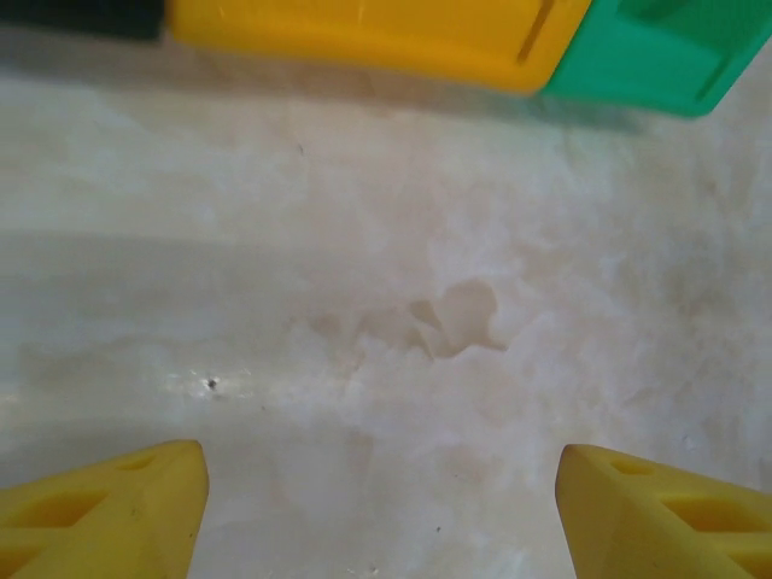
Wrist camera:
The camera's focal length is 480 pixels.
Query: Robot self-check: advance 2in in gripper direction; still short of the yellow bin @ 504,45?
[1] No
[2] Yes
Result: [2]
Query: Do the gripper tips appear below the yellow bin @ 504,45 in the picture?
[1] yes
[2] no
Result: [1]
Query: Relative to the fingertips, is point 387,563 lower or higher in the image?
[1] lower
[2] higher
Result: [1]
